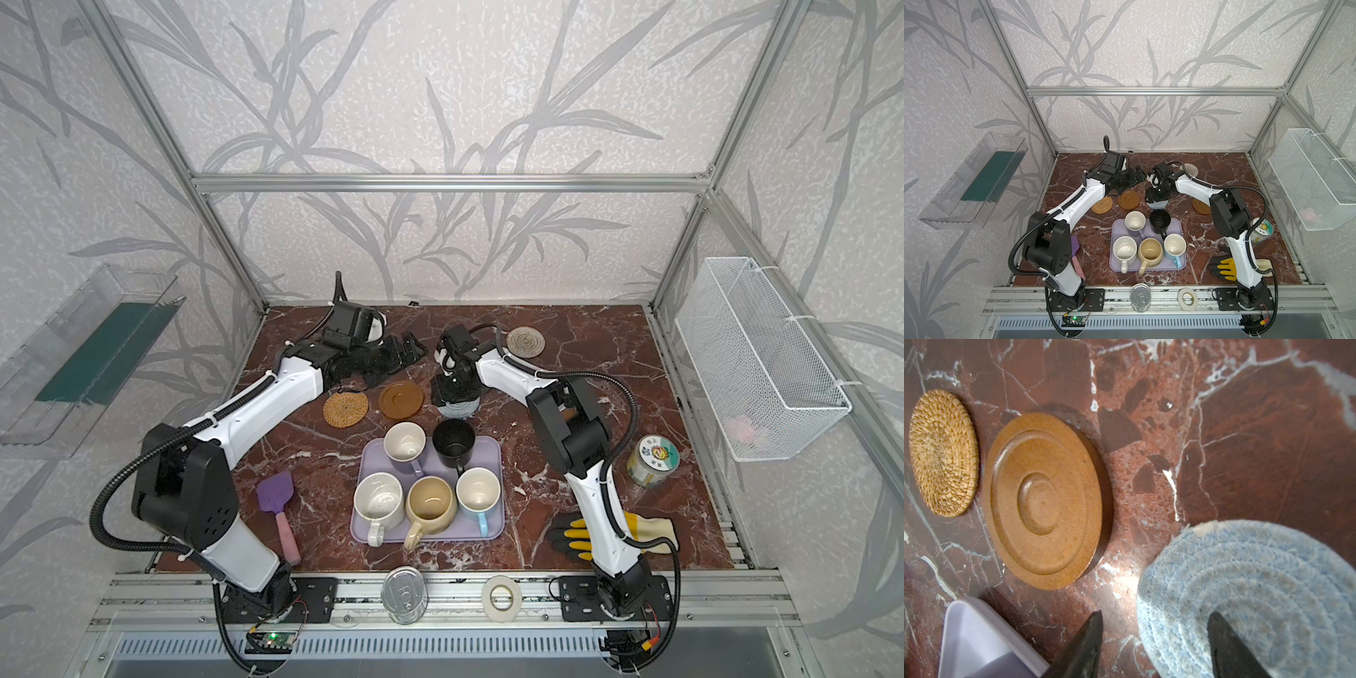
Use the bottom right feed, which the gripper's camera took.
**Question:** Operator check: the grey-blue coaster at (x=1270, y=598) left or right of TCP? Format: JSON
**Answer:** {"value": "right"}

